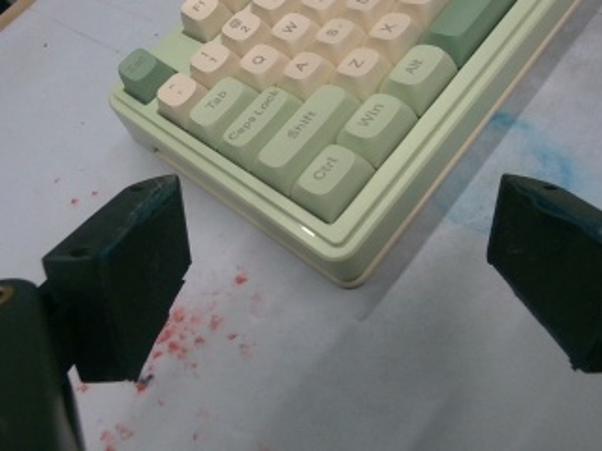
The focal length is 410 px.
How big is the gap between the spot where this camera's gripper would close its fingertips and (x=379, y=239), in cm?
2.7

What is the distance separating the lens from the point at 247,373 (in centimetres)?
13.5

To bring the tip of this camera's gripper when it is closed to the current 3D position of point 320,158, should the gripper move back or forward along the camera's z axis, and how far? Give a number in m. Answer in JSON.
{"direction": "forward", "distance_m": 0.022}

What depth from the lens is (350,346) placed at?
0.416 feet

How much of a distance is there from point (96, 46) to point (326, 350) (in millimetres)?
260

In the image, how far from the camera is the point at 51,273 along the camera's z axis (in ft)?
0.231

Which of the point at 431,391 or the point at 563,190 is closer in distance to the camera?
the point at 563,190

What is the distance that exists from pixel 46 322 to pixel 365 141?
9.5 cm

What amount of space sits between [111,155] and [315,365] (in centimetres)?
15.6

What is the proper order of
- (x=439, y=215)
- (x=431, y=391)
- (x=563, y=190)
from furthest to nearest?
(x=439, y=215) > (x=431, y=391) > (x=563, y=190)

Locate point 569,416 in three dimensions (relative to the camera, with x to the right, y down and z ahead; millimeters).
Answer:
(68, 48, 100)

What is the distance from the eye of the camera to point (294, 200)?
0.132 m

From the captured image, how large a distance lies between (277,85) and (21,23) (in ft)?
0.986

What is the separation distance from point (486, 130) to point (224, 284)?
0.112 m

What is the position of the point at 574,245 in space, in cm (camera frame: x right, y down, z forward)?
(5.1, 0.4, 7.4)

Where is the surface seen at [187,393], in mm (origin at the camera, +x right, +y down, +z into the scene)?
(-38, 57, 139)

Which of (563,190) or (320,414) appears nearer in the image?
(563,190)

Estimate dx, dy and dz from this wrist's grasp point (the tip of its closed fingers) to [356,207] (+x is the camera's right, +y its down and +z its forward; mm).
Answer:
(8, -1, 16)

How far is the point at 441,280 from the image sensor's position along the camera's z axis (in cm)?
12.7

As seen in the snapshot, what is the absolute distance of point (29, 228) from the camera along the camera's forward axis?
0.684 ft

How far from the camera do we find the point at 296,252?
14.4 cm

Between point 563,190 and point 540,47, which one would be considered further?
point 540,47

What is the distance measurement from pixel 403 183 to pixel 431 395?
0.062 m

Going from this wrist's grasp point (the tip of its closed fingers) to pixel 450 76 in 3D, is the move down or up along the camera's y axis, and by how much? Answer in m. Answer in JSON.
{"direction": "up", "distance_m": 0.046}

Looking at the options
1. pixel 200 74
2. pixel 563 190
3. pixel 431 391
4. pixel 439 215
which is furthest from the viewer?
pixel 200 74

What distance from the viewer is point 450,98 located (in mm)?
131

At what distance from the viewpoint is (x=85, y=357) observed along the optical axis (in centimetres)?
7.5
